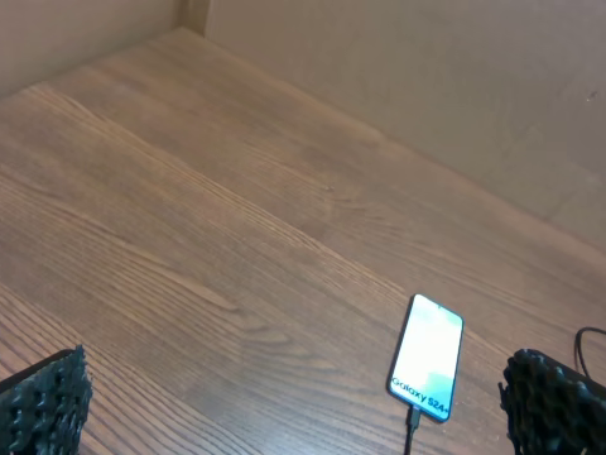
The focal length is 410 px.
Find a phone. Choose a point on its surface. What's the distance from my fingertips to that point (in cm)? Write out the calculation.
Where the fingertips would meet: at (281, 373), depth: about 9.5 cm
Phone: at (428, 353), depth: about 50.5 cm
Ahead = object depth - fingertip depth = 50.5 - 9.5 = 41.0 cm
Right of the fingertips: about 17.8 cm
Down from the fingertips: about 12.0 cm
Straight-line distance = sqrt(ahead^2 + right^2 + down^2) = sqrt(41.0^2 + 17.8^2 + 12.0^2) = 46.3 cm
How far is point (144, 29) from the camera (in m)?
0.818
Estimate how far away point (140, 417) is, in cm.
37.0
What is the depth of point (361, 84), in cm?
81.3
